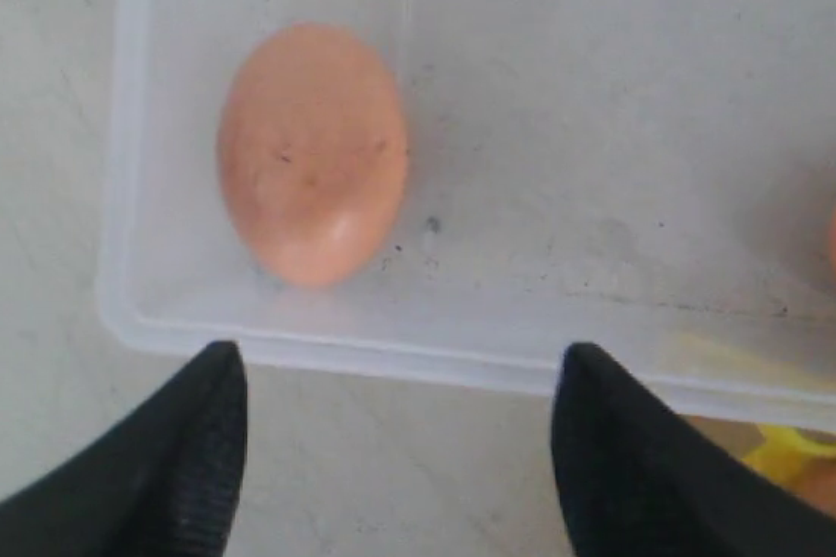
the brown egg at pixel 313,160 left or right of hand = left
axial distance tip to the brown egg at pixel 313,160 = 1.6 inches
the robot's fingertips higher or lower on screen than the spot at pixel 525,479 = higher
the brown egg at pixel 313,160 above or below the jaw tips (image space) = above
